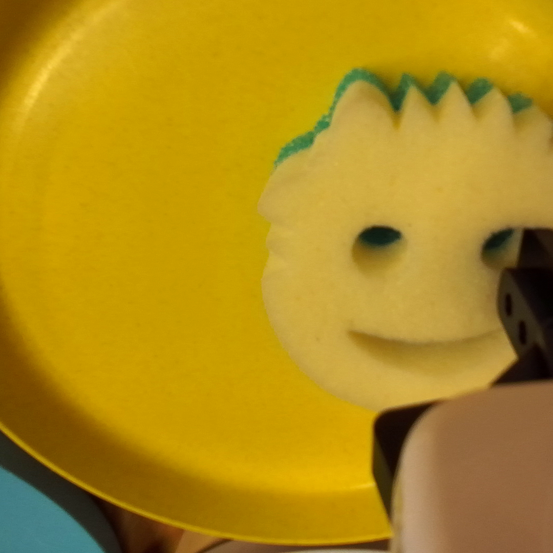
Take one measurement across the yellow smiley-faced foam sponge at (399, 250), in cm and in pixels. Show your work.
Physical size ≈ 9.7 cm
Edge pixels: (315, 382), (501, 94)
Apparent size = √((501 - 315)² + (382 - 94)²) = 343 px
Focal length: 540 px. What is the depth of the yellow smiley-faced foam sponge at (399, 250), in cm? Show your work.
Distance = focal length × physical size / apparent size = 540 × 9.7 / 343 = 15.3 cm
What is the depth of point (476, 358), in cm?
16.8
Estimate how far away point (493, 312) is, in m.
0.159
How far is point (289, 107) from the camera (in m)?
0.164
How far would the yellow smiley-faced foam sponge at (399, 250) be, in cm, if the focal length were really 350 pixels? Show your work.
Distance = focal length × physical size / apparent size = 350 × 9.7 / 343 = 9.9 cm
